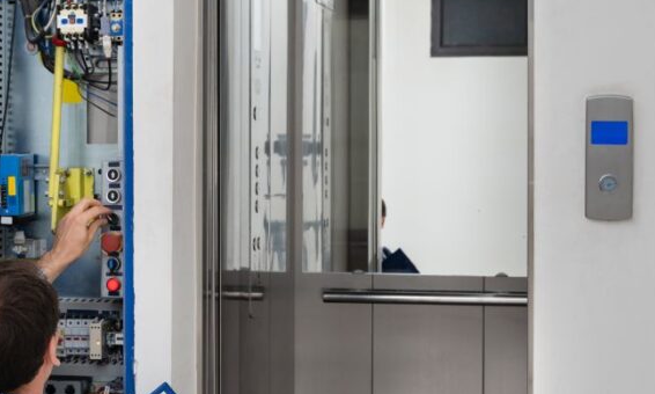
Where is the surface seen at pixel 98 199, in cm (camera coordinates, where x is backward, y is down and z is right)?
(-342, 1, -57)

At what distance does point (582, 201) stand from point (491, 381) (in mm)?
2417

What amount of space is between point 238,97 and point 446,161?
1.31 metres

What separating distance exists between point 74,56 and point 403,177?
2.11m

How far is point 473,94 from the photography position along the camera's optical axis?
533 centimetres

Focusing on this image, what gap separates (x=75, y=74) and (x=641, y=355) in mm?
1542

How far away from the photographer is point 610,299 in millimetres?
2995

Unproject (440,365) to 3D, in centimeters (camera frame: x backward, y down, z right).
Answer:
(-535, 66, 44)

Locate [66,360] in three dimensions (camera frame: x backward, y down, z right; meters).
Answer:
(-3.39, 0.41, -0.65)

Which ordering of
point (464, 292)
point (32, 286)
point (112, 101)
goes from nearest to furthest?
point (32, 286)
point (112, 101)
point (464, 292)

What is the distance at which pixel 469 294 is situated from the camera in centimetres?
527

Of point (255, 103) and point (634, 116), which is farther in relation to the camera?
point (255, 103)

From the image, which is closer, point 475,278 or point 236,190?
point 236,190

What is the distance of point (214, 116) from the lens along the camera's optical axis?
11.7 ft

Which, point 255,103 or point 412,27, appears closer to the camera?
point 255,103

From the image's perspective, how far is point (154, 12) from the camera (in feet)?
10.5

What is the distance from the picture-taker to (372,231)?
210 inches

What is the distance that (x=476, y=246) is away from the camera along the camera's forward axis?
5280 millimetres

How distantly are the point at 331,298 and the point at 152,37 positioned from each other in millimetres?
2311

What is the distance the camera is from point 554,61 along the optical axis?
3025 mm

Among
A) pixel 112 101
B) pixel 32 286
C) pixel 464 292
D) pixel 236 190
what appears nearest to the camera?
pixel 32 286

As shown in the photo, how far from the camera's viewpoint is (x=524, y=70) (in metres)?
5.35

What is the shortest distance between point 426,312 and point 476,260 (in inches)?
11.0
